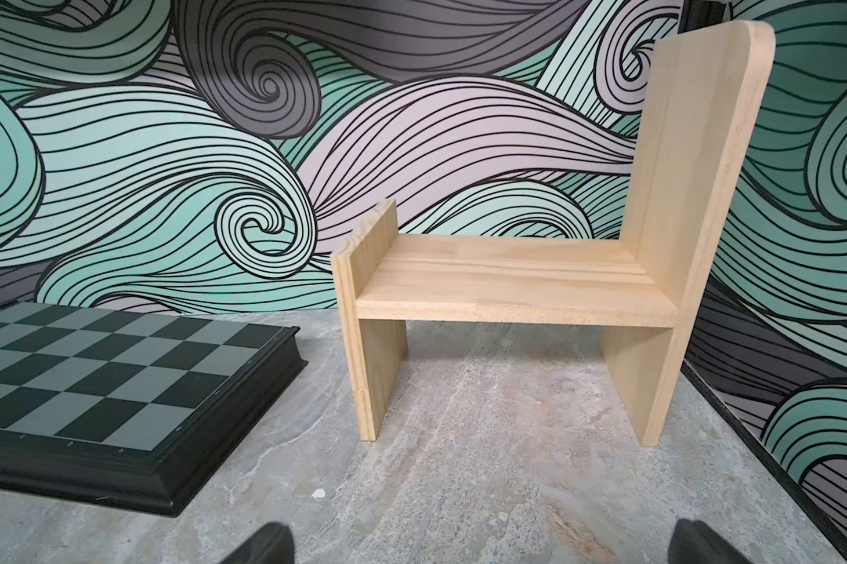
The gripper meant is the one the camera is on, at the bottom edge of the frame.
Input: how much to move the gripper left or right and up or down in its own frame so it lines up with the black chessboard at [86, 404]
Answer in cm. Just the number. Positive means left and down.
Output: 27.4, 8.3
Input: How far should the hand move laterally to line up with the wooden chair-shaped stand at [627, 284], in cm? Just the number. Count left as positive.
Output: -10.6
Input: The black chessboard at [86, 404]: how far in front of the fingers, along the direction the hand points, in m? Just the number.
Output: 0.153
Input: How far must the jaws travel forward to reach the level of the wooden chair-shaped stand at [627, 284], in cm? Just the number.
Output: 20.1
